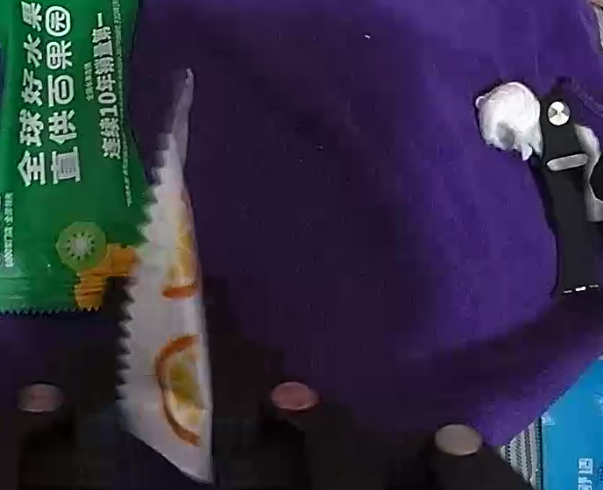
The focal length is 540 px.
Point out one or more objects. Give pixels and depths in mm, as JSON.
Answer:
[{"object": "purple towel", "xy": [303, 74], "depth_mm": 185}, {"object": "green snack packet", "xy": [53, 117], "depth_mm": 128}]

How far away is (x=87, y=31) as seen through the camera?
0.14 m

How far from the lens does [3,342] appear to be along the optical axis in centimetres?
11.7

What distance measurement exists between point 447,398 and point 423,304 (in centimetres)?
3.6

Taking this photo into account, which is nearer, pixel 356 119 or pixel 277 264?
pixel 277 264

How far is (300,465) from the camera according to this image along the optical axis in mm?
81

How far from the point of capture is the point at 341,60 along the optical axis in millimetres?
196

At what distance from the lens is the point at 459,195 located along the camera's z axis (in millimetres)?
214

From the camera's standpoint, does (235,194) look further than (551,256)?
No

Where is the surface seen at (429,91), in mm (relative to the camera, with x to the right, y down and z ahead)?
(56, -62, 217)

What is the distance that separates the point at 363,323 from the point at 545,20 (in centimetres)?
20.8

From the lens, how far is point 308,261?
0.559ft

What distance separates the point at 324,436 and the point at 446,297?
12.8cm

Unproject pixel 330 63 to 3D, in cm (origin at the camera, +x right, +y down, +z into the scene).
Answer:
(1.3, -6.6, 19.3)

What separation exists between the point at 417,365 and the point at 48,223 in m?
0.13

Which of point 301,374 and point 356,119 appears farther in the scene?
point 356,119

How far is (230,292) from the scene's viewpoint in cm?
15.3

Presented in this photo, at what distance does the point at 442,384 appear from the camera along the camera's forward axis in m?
0.18
